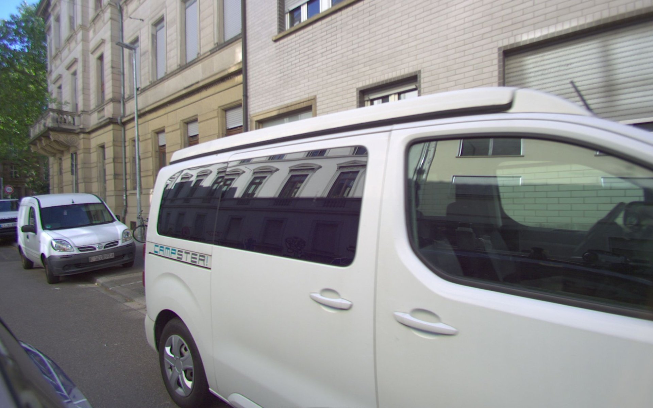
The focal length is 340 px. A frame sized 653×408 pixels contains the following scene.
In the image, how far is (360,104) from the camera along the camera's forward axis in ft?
4.69

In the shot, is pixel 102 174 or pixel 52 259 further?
pixel 102 174

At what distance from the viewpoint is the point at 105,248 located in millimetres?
6966

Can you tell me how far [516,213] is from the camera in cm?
114

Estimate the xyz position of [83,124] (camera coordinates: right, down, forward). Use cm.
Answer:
(-1117, -356, 1591)

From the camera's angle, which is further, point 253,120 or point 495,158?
point 253,120

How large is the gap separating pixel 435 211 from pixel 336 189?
48 cm

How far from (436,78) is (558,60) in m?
0.38

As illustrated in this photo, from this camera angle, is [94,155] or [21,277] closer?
[21,277]

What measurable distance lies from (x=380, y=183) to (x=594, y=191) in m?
0.72

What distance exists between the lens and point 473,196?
119 centimetres

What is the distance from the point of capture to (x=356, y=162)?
153cm

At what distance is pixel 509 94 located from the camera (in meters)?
1.12

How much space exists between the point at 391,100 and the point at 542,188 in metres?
0.63

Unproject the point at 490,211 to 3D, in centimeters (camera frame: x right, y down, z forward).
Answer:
(58, 3, 117)

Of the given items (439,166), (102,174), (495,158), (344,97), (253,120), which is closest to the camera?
(495,158)

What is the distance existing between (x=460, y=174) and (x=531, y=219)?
28 centimetres

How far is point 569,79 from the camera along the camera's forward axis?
1.15 meters

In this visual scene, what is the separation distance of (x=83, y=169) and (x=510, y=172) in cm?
1890

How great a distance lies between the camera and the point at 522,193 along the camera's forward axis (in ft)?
3.77

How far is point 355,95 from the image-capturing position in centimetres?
154

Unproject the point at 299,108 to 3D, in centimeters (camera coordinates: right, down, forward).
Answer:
(-11, -46, 170)

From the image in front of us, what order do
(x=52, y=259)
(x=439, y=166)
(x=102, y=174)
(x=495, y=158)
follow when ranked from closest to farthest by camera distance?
(x=495, y=158), (x=439, y=166), (x=52, y=259), (x=102, y=174)
